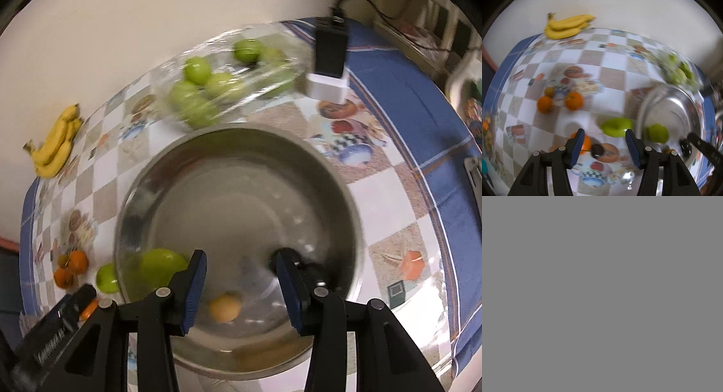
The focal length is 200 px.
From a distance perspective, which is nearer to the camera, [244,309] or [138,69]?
[244,309]

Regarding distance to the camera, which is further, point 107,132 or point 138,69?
point 138,69

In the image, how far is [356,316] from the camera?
0.201 ft

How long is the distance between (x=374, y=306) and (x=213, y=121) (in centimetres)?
21.5

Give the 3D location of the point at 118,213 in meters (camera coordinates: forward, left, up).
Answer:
(0.232, 0.168, -0.021)

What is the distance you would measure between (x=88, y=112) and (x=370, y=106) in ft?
1.937

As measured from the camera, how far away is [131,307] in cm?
6.7

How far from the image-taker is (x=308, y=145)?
0.519 ft

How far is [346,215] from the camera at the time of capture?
0.136m

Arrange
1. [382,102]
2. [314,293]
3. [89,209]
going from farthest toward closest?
[89,209] > [382,102] > [314,293]

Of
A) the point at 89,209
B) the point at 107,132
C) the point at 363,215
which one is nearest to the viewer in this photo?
the point at 363,215

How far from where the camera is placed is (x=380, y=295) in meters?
0.130

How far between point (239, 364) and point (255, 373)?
0.019 metres

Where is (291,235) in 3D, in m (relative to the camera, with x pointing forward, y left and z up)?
(0.170, -0.045, -0.035)

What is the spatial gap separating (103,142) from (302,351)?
0.422 meters

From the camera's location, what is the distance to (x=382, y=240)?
0.146m

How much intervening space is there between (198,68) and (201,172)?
152 mm

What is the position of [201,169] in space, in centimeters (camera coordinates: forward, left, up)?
(21.0, 4.2, 2.9)

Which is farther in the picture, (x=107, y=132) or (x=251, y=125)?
(x=107, y=132)

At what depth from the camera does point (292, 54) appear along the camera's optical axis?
189 millimetres

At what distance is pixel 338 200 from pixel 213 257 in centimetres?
12.5

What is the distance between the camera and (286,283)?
0.297 ft

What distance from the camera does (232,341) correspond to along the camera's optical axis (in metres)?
0.149
